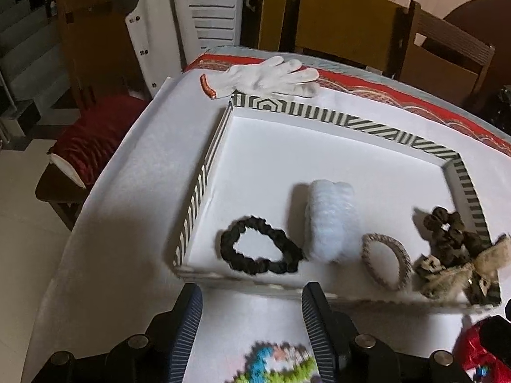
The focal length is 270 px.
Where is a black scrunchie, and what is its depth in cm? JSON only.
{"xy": [291, 251], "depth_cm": 23.3}
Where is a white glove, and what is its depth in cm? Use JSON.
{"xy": [278, 76], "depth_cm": 39.5}
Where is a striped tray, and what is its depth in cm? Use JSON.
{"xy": [271, 109], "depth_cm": 32.0}
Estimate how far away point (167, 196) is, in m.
0.268
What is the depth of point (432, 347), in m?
0.203
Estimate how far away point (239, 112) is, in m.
0.330
